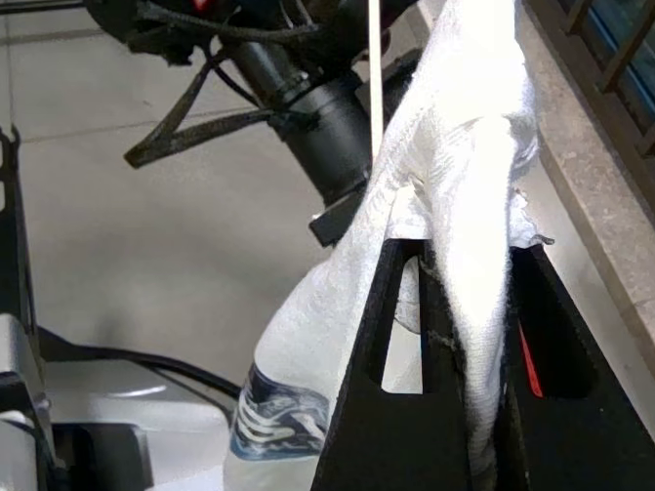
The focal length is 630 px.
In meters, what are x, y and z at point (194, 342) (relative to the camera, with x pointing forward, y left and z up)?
(1.062, 0.210, -0.154)

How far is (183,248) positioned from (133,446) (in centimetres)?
51.1

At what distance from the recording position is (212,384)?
0.960m

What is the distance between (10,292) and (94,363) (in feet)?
0.678

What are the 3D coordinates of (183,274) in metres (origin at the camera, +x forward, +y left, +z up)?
(1.135, 0.245, -0.049)

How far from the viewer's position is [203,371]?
3.210ft

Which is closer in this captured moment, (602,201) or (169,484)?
(169,484)

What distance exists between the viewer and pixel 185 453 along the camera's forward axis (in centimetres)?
70.1

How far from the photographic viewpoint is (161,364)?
980 millimetres

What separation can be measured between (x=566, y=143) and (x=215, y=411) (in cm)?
64.0

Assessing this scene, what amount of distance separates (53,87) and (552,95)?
3.269 ft

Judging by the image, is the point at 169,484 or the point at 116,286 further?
the point at 116,286

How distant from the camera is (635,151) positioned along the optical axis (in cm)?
89.3

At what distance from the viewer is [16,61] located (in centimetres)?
139.8

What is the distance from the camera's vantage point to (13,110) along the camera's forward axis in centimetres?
133.2

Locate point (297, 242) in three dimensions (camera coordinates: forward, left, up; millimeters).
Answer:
(1166, 52, 7)

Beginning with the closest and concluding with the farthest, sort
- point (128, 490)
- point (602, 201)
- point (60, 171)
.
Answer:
point (128, 490), point (602, 201), point (60, 171)

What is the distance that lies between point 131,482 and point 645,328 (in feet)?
2.080

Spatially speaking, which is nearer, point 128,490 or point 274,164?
point 128,490

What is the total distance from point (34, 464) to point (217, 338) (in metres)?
0.532

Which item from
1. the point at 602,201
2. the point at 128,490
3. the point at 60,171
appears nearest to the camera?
the point at 128,490

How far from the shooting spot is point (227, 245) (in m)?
1.166

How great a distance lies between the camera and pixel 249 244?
3.823ft
